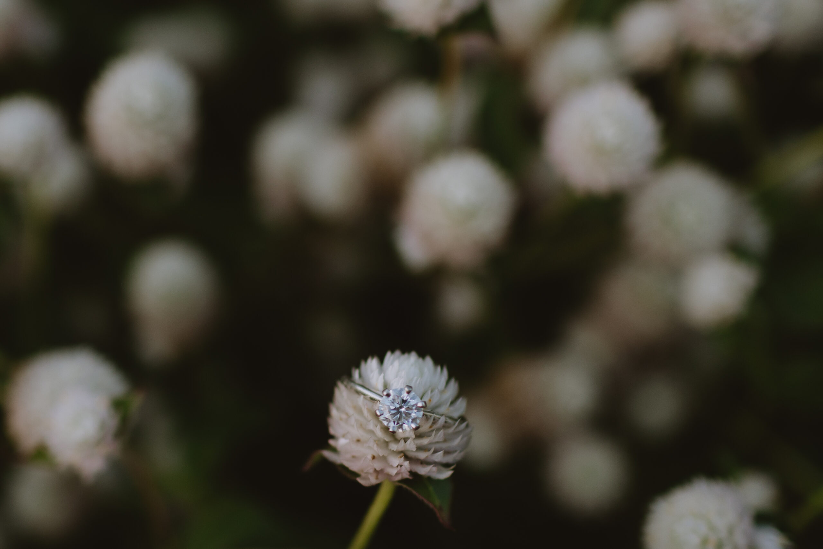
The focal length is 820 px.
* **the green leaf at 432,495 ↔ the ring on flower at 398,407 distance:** 1.6 centimetres
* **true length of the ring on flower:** 1.9 centimetres
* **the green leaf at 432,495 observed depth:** 13.0 centimetres
